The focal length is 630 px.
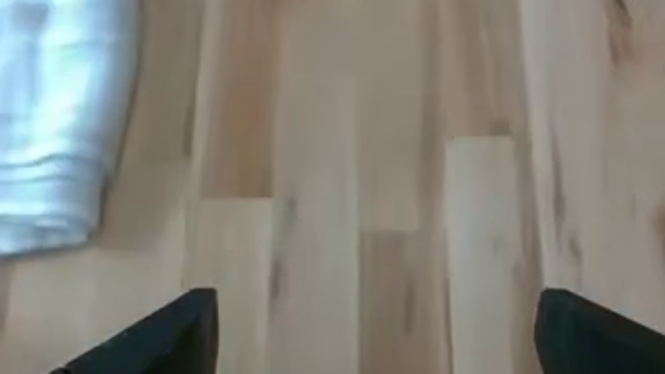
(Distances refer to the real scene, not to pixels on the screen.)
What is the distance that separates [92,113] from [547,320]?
27.3 cm

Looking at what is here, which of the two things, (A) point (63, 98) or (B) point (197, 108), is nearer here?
(A) point (63, 98)

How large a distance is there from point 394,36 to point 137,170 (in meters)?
0.157

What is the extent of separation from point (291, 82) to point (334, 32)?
0.038m

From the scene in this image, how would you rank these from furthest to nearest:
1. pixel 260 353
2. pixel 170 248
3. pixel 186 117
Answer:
1. pixel 186 117
2. pixel 170 248
3. pixel 260 353

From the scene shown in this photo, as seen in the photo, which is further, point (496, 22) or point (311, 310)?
point (496, 22)

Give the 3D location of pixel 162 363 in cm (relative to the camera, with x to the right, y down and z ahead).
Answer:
(-2.1, 2.2, 7.7)

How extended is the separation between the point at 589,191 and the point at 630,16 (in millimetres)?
103

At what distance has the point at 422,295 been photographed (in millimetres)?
302

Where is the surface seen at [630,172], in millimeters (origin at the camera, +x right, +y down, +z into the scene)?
(148, -7, 312)

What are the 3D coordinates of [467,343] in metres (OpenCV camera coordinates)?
(0.063, 0.074, 0.293)

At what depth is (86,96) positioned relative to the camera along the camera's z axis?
321 millimetres

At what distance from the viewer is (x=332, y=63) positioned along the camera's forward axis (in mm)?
347

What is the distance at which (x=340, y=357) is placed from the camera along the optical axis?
0.973 feet

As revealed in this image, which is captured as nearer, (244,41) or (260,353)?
(260,353)

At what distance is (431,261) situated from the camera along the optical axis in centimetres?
30.7

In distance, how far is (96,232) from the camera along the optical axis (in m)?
0.328

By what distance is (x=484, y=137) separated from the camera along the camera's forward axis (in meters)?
0.325

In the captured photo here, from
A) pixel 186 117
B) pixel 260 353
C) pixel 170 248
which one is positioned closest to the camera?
pixel 260 353

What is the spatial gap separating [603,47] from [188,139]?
0.740 feet

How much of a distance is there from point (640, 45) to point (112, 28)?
0.913ft

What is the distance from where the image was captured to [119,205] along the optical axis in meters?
0.332

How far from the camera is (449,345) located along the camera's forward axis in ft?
0.964
